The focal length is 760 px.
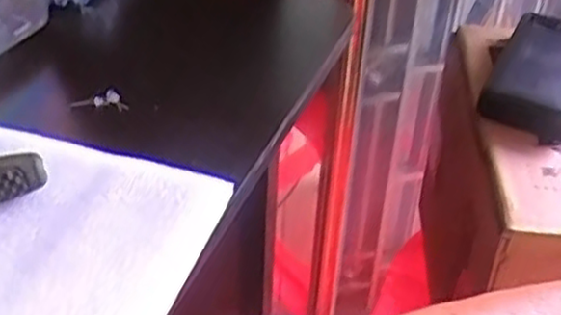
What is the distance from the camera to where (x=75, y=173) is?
1.412ft

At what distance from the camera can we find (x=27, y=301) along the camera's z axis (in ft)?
1.16

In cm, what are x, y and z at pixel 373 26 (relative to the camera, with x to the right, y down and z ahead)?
(10.2, -14.3, 83.6)

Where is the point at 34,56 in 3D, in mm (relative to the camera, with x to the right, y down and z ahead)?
(-182, -75, 570)

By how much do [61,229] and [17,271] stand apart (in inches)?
1.30

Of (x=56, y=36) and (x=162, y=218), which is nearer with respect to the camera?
(x=162, y=218)

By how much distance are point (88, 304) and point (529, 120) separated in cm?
38.8

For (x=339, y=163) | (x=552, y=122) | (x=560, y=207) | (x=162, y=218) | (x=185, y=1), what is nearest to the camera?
(x=162, y=218)

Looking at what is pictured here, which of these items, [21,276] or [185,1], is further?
[185,1]

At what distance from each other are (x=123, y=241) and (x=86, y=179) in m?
0.06

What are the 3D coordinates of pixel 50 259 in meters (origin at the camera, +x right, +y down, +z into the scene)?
(-0.114, 0.051, 0.378)

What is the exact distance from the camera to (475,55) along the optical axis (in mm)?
677

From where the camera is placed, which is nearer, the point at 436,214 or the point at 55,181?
the point at 55,181

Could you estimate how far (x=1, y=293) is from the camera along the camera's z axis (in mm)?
357

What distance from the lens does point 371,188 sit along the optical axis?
99.3 cm

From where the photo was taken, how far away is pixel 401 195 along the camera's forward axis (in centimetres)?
101.9

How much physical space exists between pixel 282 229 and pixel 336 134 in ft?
0.94

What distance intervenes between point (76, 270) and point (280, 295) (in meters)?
0.88

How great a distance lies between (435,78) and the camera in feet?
2.82

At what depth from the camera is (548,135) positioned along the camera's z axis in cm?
59.5

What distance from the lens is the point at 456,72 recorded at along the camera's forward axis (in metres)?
0.64

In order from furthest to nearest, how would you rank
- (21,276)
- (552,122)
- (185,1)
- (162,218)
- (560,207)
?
(185,1) > (552,122) > (560,207) > (162,218) > (21,276)

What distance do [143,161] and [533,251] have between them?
10.11 inches
